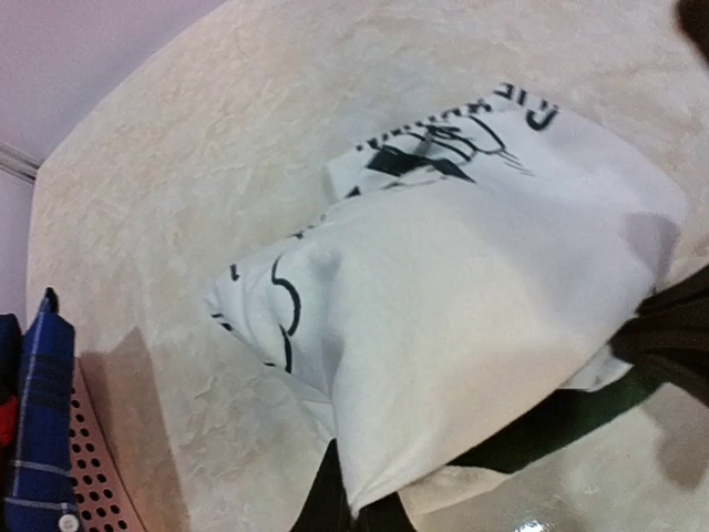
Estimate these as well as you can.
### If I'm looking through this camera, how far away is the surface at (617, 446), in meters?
The depth is 0.156 meters.

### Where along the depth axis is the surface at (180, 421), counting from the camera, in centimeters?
The surface at (180, 421) sits about 25.1 centimeters away.

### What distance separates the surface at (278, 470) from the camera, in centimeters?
Roughly 21.7 centimeters.

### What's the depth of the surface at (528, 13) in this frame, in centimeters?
Roughly 24.1 centimeters.

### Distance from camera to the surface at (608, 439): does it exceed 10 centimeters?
Yes.

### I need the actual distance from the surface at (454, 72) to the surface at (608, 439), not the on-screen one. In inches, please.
10.3 inches

